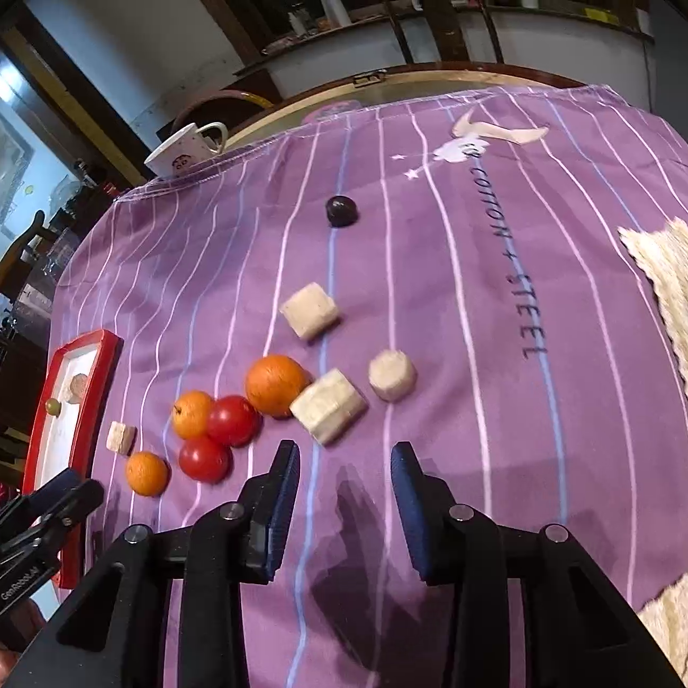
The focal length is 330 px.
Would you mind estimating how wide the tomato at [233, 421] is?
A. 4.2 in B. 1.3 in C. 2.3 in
B
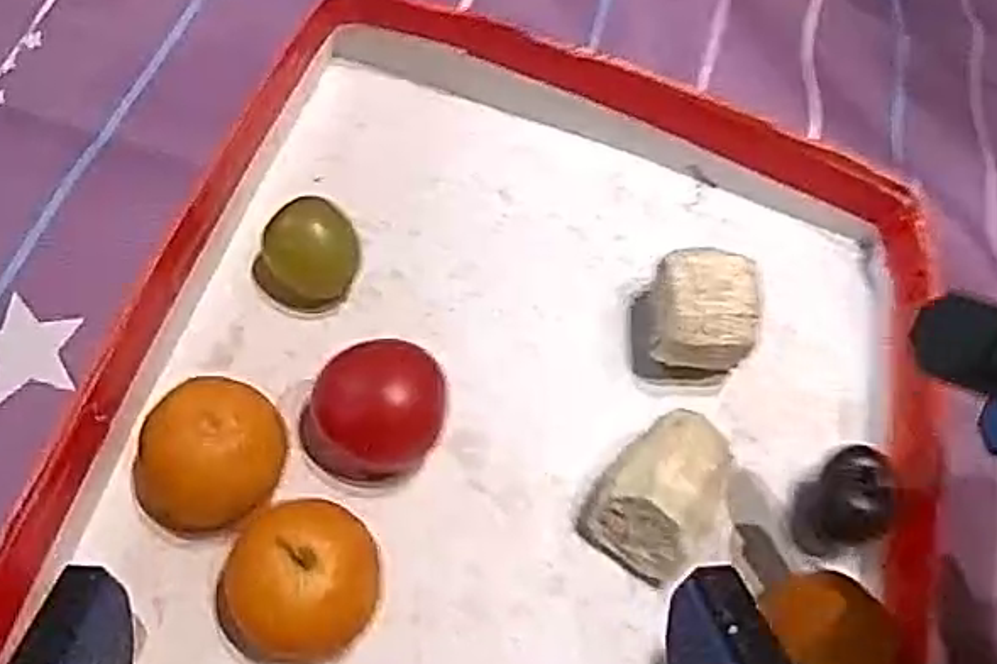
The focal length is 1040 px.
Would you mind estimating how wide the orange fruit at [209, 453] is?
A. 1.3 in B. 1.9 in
A
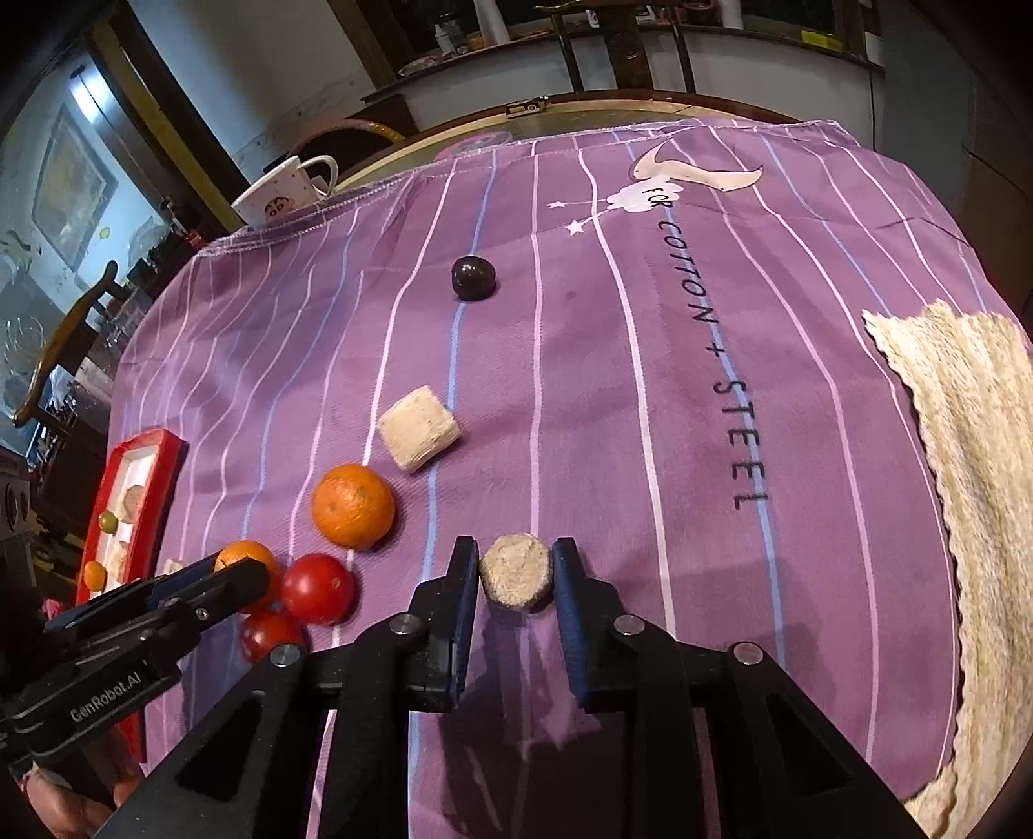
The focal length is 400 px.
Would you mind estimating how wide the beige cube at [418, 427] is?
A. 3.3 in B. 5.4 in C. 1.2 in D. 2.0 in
C
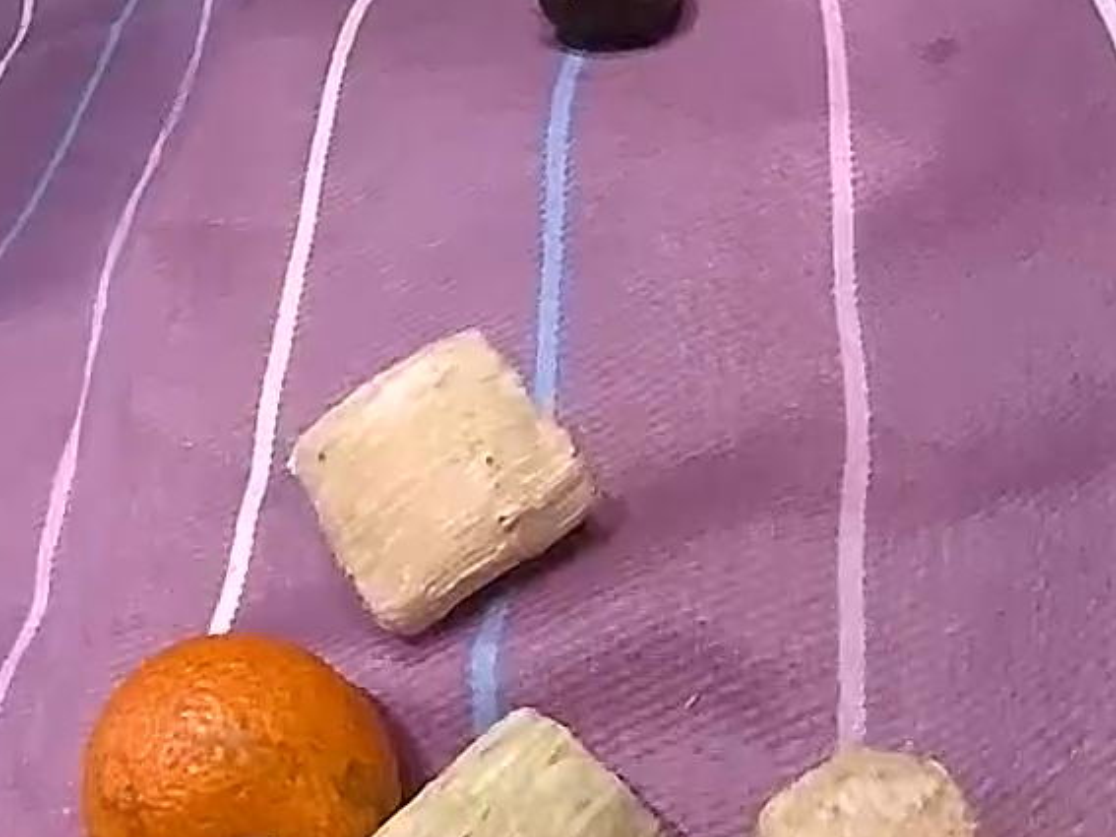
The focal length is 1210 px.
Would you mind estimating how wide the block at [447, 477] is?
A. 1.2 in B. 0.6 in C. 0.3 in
A
